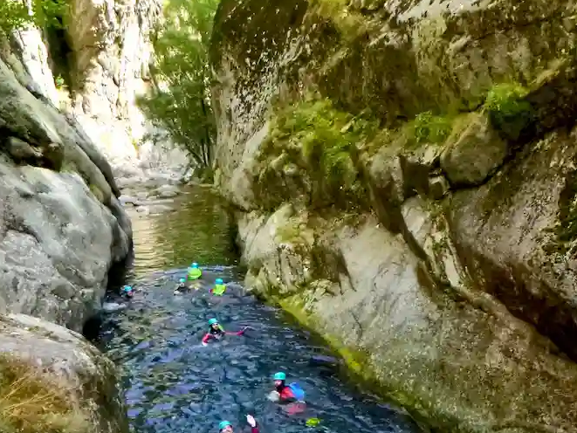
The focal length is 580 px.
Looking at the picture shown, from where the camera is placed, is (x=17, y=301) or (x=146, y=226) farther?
(x=146, y=226)

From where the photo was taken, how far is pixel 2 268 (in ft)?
33.0

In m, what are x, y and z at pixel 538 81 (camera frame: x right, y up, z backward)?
(3.20, 1.73, -7.70)

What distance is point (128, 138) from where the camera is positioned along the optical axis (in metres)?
52.5

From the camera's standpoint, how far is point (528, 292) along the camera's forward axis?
7.14 meters

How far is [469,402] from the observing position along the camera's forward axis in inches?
300

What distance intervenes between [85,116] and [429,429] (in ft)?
152

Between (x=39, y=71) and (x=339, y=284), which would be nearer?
(x=339, y=284)

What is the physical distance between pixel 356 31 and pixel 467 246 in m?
6.06

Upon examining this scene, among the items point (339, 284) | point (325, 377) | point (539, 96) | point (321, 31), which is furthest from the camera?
point (321, 31)

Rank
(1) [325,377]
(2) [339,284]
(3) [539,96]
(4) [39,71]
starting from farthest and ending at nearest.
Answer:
(4) [39,71] > (2) [339,284] > (1) [325,377] > (3) [539,96]

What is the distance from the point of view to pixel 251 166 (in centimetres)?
1656

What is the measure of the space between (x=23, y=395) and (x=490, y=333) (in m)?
5.76

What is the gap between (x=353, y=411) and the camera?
28.4 ft

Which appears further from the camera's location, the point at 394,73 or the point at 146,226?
the point at 146,226

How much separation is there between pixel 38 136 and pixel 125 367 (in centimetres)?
605

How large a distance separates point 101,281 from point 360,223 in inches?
238

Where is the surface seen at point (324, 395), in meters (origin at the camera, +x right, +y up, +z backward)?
(0.56, -2.85, -9.18)

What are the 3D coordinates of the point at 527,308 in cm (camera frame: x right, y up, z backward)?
(292, -113, -725)

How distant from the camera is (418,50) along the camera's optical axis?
9.86 m

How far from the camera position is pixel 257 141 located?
1676 centimetres

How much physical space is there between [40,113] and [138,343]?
6.59 meters

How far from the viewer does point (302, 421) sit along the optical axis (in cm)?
851
